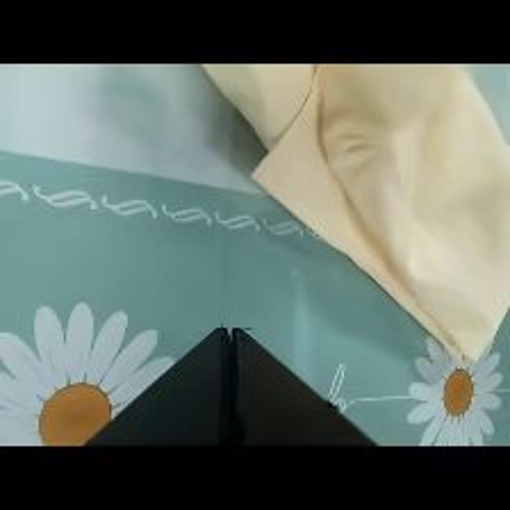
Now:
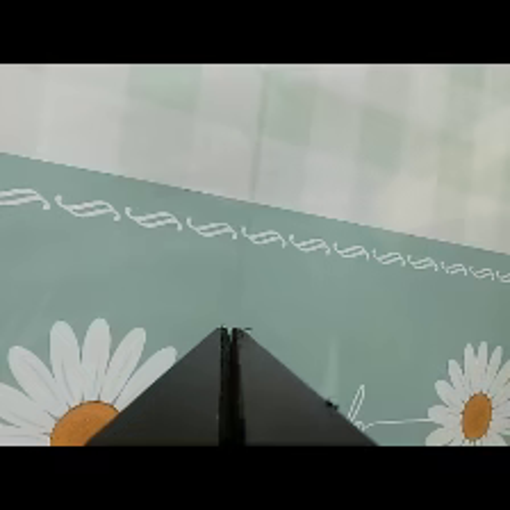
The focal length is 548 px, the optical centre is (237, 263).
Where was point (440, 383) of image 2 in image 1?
[419, 361]
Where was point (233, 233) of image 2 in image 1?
[207, 219]
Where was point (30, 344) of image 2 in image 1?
[15, 329]
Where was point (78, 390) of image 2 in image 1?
[64, 372]
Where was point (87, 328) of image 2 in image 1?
[70, 313]
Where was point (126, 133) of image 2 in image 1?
[99, 126]
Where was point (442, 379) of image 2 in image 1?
[422, 356]
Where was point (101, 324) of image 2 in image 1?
[84, 309]
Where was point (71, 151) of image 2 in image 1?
[47, 144]
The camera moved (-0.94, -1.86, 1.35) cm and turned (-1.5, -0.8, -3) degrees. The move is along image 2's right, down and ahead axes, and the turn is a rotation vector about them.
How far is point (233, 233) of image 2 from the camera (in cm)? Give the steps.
Same point in image 1: (207, 219)
Lens distortion: small
Without the rotation = (207, 219) rotated by (1.5, 0.8, 3) degrees = (217, 203)
Parallax in y = 203 - 233 = -30 px
Pixels from centre = 203 - 263 = -60 px
Depth = (focal length * move down - pixels from centre * move ahead) / parallax = (548 * (-1.86) - (-60) * 1.35) / (-30) = (-1019.28 - (-81)) / (-30) = -938.28 / (-30) = 31.3 cm
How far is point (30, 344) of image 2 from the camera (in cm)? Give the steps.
Same point in image 1: (15, 329)
Lens distortion: small
Without the rotation = (15, 329) rotated by (1.5, 0.8, 3) degrees = (22, 303)
Parallax in y = 303 - 344 = -41 px
Pixels from centre = 303 - 263 = 40 px
Depth = (focal length * move down - pixels from centre * move ahead) / parallax = (548 * (-1.86) - 40 * 1.35) / (-41) = (-1019.28 - 54) / (-41) = -1073.28 / (-41) = 26.2 cm
